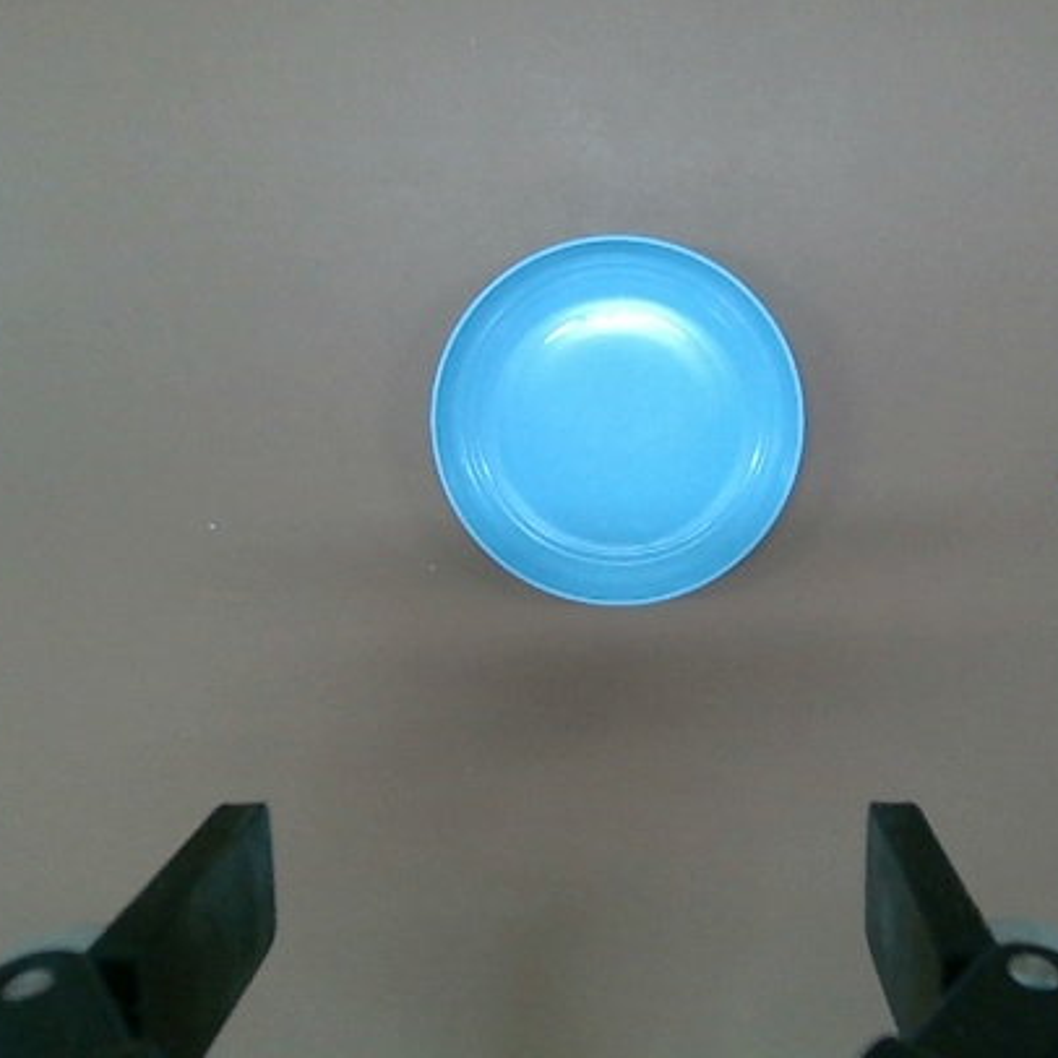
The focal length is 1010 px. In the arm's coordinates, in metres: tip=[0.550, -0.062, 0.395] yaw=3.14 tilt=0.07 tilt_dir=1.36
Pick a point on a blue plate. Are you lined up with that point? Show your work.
Blue plate: pixel (618, 392)
Going straight down, the gripper lands at: (627, 446)
Gap right in the image ≈ -0.004 m
Gap up in the image ≈ 0.030 m
Image right, in the arm's axes = (cos(yaw), sin(yaw)) = (cos(3.14), sin(3.14)) = (-1.000, 0.002)
Image up, in the arm's axes = (-sin(yaw), cos(yaw)) = (-0.002, -1.000)
Move = gap right × image right + gap up × image up = -0.004 × (-1.000, 0.002) + 0.030 × (-0.002, -1.000) = (0.004, -0.030) m
Target = tip + move = (0.550, -0.062) + (0.004, -0.030) = (0.554, -0.092) m
Length of the move = √(0.004² + (-0.030)²) = 0.030 m
Lined up (within 0.02 m)? 0.030 ≥ 0.02, so no
